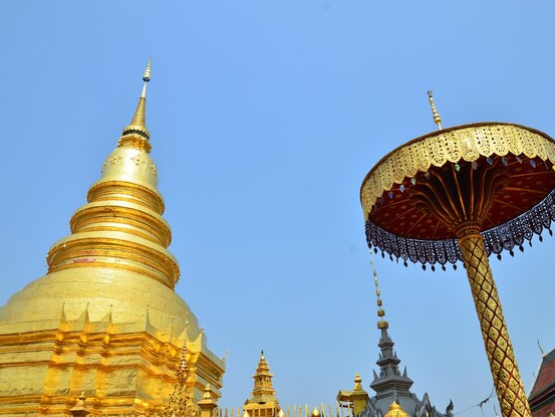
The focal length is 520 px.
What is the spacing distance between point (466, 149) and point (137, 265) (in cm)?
1204

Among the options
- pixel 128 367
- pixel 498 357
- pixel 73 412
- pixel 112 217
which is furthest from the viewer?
pixel 112 217

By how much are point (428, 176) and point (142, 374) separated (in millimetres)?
9400

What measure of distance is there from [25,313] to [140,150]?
8.34 metres

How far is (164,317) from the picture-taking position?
14759 mm

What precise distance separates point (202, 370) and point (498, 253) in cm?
886

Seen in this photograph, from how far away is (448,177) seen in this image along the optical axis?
24.5ft

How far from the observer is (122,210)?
17.7 m

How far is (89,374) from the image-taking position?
43.0ft

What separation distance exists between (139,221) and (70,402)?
6.86 m

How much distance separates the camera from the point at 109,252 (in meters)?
16.4

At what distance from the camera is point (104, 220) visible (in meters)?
17.5

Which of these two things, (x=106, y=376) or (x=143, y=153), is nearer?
(x=106, y=376)

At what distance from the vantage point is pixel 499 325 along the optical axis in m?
6.61

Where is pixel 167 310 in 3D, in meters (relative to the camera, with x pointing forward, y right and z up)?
(15.23, -3.22, -2.99)

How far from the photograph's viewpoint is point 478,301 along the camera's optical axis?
6.86 metres

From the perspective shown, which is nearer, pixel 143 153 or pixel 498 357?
pixel 498 357

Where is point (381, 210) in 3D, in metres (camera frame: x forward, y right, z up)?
(9.14, 1.83, -0.04)

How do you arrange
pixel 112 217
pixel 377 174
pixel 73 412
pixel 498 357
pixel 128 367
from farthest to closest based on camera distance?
pixel 112 217
pixel 128 367
pixel 73 412
pixel 377 174
pixel 498 357

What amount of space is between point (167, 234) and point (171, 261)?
5.02 ft

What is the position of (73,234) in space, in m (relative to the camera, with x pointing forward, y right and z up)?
(16.94, -6.62, -0.85)

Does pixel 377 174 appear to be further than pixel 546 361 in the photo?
No

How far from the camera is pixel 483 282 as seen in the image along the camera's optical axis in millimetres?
6918
